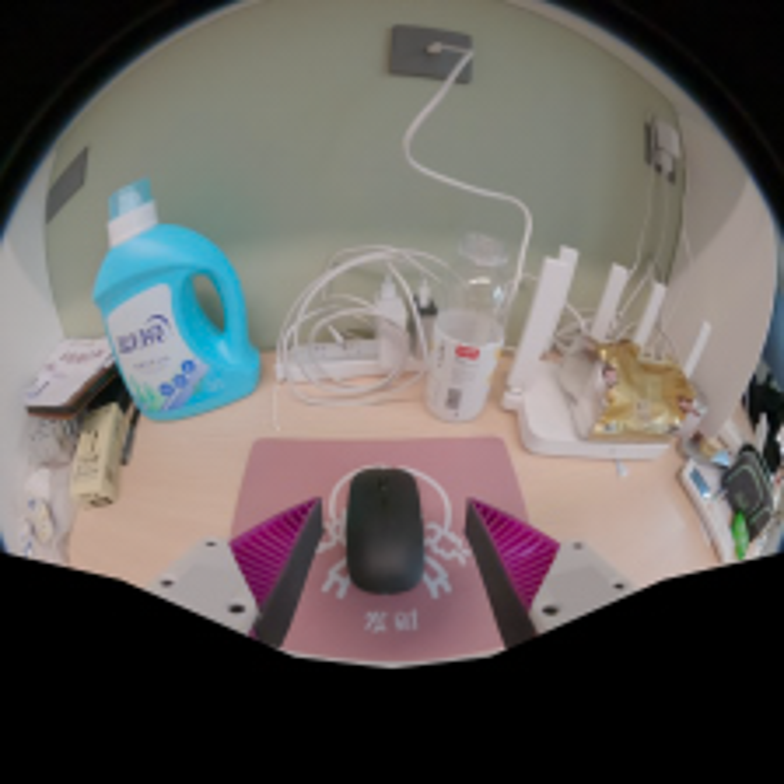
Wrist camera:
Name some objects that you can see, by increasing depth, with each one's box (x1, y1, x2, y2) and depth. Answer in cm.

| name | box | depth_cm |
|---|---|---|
| pink mouse pad | [231, 438, 525, 665] | 17.7 |
| black computer mouse | [346, 469, 424, 595] | 21.3 |
| clear plastic bottle | [427, 234, 511, 420] | 25.1 |
| blue detergent bottle | [94, 178, 262, 420] | 25.6 |
| white wifi router | [504, 248, 710, 462] | 29.9 |
| white power adapter | [374, 276, 410, 371] | 30.9 |
| white power strip | [287, 340, 424, 382] | 35.4 |
| white coiled cable | [276, 42, 532, 406] | 36.7 |

